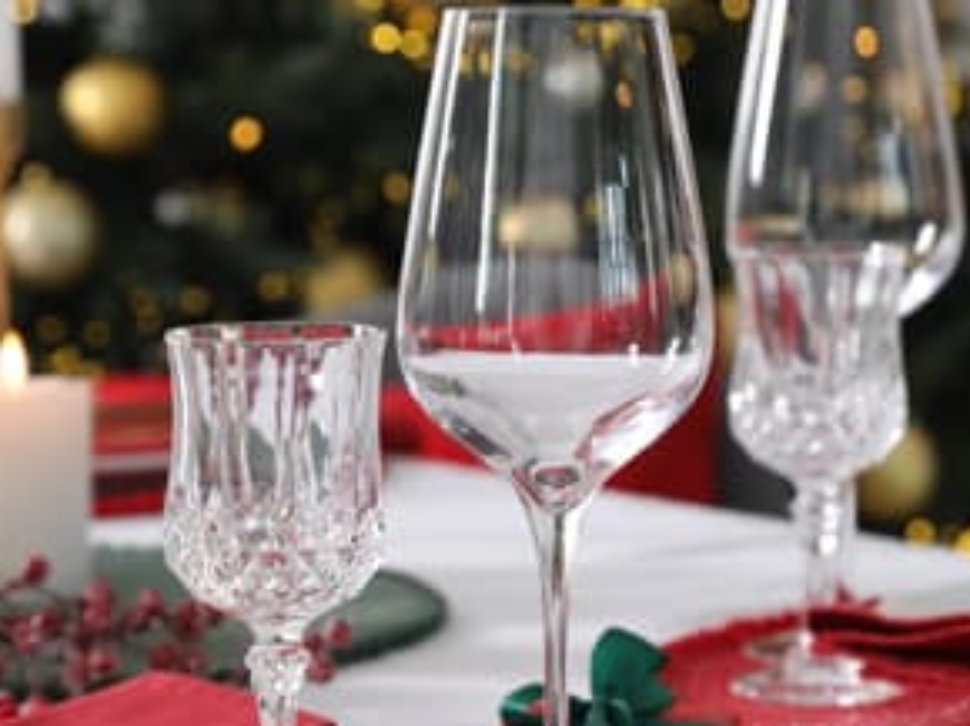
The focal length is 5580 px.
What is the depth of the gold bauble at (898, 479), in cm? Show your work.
Opposite edges: (935, 441), (864, 519)
Physical span ~ 7.7 cm
Apparent span = sqrt((935 - 864)**2 + (519 - 441)**2) = 105 px
Distance = focal length * physical span / apparent span = 5580 * 7.7 / 105 = 409.2 cm
